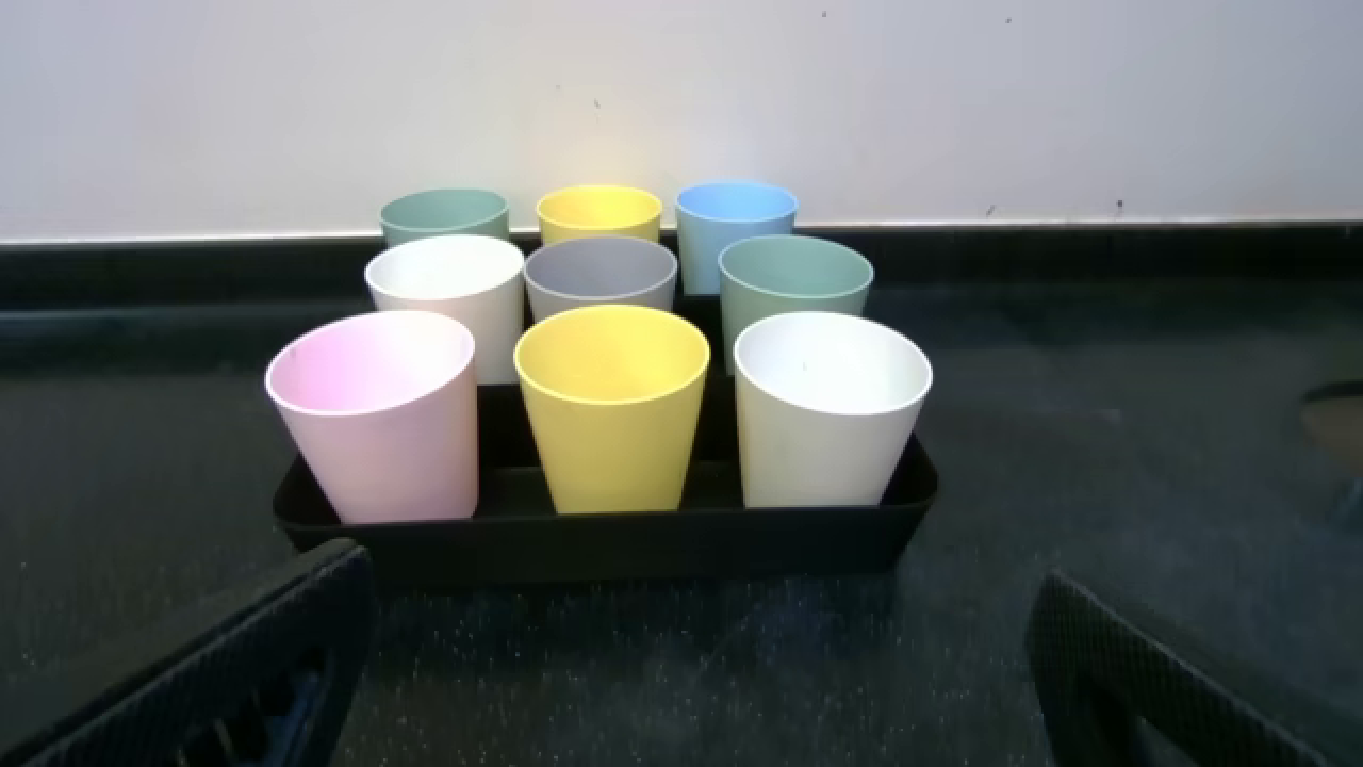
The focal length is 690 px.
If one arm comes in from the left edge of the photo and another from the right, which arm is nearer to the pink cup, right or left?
left
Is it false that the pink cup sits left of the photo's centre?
no
